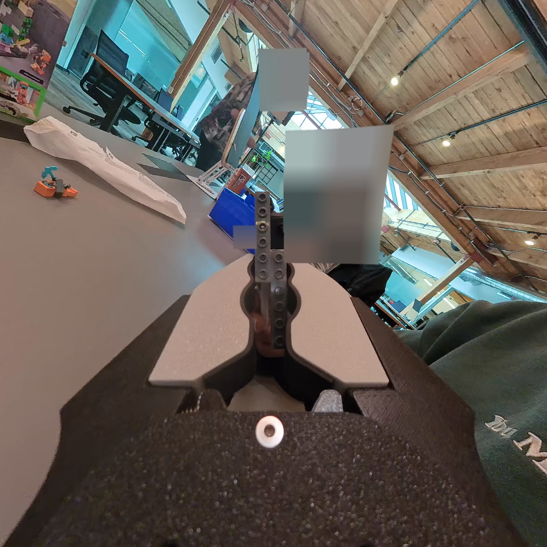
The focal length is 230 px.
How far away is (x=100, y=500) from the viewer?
0.130 ft

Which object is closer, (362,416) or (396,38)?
(362,416)

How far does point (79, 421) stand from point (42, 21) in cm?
55.4

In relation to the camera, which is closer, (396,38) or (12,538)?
(12,538)

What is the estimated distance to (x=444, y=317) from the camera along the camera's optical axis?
36.2 cm

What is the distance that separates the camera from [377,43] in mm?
3297

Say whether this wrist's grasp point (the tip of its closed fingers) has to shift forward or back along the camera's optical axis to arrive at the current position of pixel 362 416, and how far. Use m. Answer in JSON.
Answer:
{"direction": "back", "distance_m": 0.092}

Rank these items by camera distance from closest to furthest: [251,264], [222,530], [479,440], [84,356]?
[222,530]
[251,264]
[84,356]
[479,440]

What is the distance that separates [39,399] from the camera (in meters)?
0.131

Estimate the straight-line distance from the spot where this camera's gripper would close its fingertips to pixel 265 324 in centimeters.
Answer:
9.0

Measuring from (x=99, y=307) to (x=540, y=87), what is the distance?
412.5cm

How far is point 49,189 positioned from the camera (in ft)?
0.863

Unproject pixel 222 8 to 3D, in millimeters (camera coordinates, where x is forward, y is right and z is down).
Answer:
(4076, -908, -4703)

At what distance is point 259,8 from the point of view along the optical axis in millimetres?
3951

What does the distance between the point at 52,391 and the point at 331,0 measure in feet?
16.815

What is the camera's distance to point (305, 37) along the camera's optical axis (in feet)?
13.523

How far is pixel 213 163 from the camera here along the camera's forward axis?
1.534 metres

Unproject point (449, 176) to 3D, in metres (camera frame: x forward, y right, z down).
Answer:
(4.082, 3.124, -1.726)

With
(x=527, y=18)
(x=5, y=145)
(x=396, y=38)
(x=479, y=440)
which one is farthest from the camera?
(x=396, y=38)

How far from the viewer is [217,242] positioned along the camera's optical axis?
57.5 centimetres

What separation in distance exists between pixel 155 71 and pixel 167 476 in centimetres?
664.4

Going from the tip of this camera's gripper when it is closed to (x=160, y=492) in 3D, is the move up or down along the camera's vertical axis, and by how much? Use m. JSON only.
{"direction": "down", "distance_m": 0.048}

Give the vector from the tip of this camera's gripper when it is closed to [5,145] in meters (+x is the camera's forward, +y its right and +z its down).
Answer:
(0.148, -0.339, -0.153)

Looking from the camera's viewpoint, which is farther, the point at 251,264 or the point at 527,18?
the point at 527,18

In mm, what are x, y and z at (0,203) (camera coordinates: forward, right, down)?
(217, -258, -66)

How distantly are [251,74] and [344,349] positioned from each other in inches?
75.30

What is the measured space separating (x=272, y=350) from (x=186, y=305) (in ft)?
0.616
